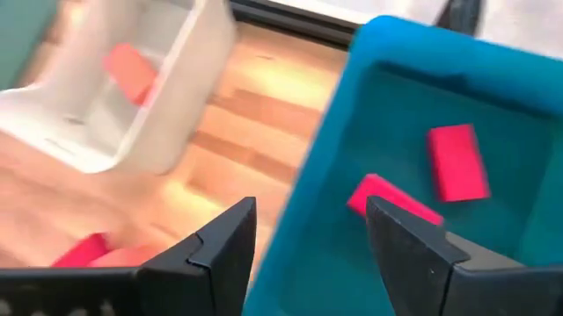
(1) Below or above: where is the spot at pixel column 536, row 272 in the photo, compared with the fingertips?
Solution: below
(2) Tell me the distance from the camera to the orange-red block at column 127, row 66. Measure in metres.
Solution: 0.278 m
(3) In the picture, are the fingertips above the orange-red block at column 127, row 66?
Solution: no
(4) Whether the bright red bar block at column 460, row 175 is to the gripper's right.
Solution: yes
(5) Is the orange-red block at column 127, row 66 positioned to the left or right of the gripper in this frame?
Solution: left
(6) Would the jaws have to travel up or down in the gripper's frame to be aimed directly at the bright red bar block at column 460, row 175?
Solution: down
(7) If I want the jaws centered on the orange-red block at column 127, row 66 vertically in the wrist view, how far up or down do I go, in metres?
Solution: up: 0.044 m
